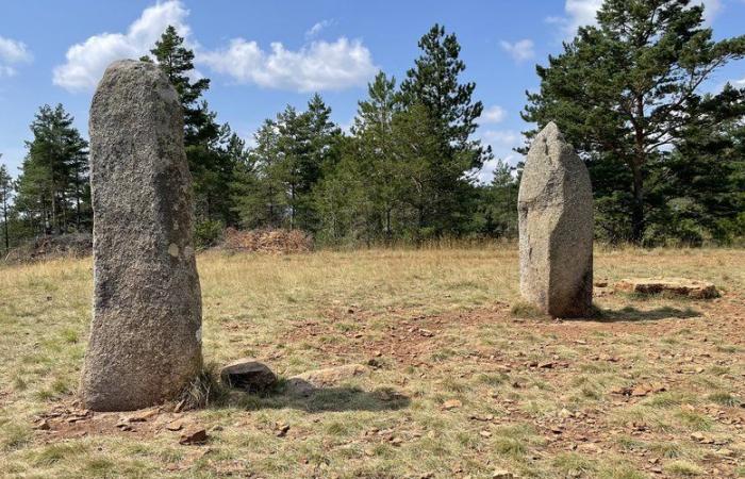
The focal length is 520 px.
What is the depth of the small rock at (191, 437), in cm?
353.5
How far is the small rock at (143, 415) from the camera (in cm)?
399.0
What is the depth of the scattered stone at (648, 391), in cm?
446.5
